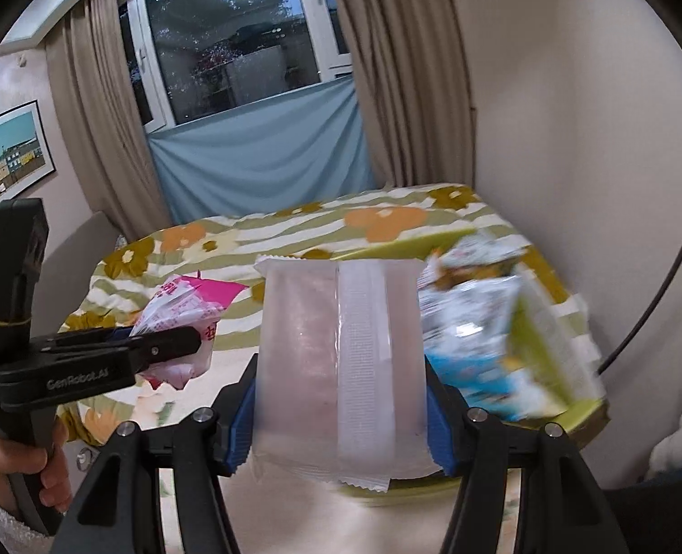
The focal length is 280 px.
How far from the camera would you say the spot at (191, 184) is (millimeters)?
1416
how far away is the frosted translucent pouch seen at (337, 361) from the camera in this shot
(in millimeters)
95
Camera-to-spot at (516, 182) range (millimeters)?
993
Tell me if the spot at (376, 506) is beyond 500 millimeters from the camera. (Y/N)
N
distance from camera to the spot at (357, 350) (millimeters)?
96
If you stretched a string from the frosted translucent pouch seen at (337, 361) straight to the spot at (357, 350), how long would it be (millimeters)?
8
Judging from the image, how far is the spot at (548, 220) from the spot at (219, 272) (millimeters)?
1280
is the spot at (548, 220) further away than 550 millimeters from cam
(Y/N)
Y
